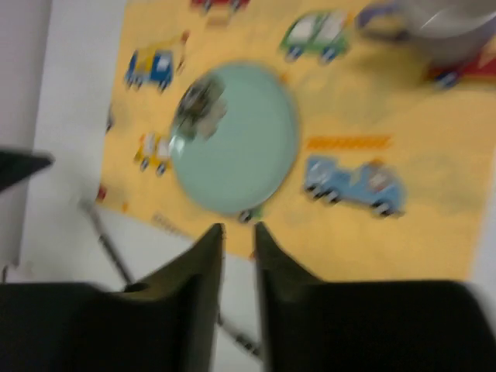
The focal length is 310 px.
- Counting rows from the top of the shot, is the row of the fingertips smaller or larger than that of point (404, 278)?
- The row number is smaller for the fingertips.
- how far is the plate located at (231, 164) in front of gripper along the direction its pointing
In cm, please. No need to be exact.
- About 20 cm, forward only.
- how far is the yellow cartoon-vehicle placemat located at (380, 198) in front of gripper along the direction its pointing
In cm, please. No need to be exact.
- About 12 cm, forward only.
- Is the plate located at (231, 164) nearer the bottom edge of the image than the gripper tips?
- No.
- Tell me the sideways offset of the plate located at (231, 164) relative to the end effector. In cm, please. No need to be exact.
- About 2 cm left, I think.
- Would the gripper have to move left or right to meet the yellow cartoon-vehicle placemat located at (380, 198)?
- Easy: right.
